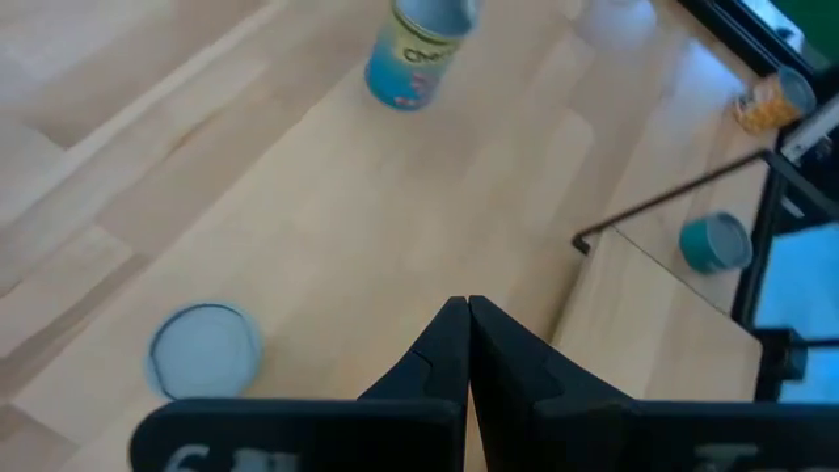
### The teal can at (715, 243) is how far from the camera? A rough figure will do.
44 centimetres.

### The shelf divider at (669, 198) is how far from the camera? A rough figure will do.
32 centimetres.

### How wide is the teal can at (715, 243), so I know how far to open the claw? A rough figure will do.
8 centimetres.

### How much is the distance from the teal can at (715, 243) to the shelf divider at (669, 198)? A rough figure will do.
18 centimetres.

